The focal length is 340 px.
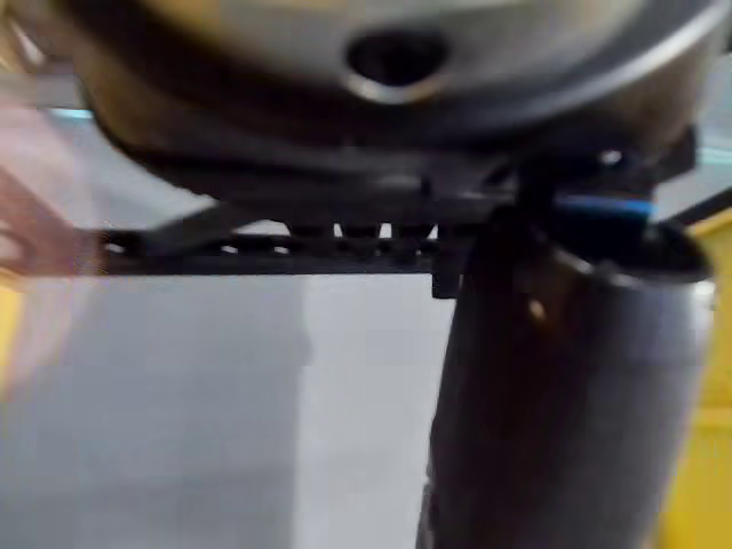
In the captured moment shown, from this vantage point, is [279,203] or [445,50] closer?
[445,50]

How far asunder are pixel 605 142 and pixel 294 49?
4.4 centimetres

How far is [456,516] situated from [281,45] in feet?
0.27

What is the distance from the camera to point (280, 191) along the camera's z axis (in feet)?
0.19

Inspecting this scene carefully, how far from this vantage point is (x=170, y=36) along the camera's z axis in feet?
0.13

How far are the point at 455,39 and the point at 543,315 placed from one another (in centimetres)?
3.7

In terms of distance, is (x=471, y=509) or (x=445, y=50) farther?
(x=471, y=509)

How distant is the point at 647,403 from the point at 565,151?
0.04 metres

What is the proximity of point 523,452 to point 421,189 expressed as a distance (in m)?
0.04

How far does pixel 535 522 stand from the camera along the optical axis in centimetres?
5.7

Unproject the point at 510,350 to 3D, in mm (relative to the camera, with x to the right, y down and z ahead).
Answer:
(20, 9, 52)

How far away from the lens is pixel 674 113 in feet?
0.16

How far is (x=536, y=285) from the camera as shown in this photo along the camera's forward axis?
48mm

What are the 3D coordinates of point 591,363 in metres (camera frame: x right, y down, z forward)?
(0.027, 0.009, 0.045)

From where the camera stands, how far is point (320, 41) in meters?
0.04

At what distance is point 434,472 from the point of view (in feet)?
0.23

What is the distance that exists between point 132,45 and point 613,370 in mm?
72

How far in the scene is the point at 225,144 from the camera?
0.161 ft

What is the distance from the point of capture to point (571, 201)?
53 millimetres

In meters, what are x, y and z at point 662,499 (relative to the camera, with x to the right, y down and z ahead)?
(0.044, 0.032, 0.053)
